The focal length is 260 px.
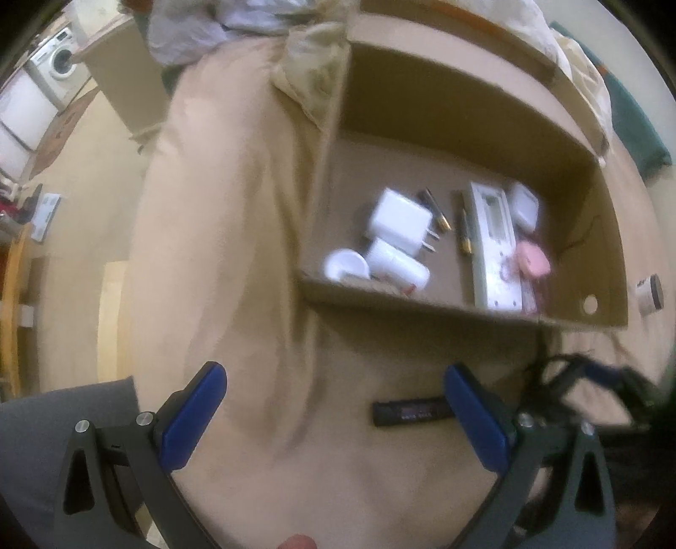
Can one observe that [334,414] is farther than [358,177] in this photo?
No

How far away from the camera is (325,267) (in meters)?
0.16

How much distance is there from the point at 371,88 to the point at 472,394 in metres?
0.22

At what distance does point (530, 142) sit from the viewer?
0.17 metres

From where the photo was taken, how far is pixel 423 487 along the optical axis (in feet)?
0.55

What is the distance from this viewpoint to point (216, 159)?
8.46 inches

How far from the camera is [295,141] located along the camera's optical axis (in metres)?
0.22

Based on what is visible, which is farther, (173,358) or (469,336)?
(469,336)

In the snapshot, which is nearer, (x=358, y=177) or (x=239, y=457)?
(x=239, y=457)

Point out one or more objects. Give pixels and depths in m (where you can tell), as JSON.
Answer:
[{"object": "white charger plug", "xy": [399, 222], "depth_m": 0.187}, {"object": "dark lid", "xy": [657, 292]}, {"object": "open cardboard box", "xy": [423, 305]}, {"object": "washing machine", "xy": [58, 63]}]

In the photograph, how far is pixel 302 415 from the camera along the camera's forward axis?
0.18 meters

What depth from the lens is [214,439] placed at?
0.17 meters

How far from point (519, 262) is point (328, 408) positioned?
20.4cm

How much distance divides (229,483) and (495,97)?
390 mm

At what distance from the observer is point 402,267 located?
0.18 metres

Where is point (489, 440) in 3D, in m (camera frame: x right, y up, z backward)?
(0.050, -0.050, -0.063)

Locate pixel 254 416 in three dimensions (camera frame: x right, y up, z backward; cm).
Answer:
(-6.1, -9.8, -17.3)

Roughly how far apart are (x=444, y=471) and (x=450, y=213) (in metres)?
0.24
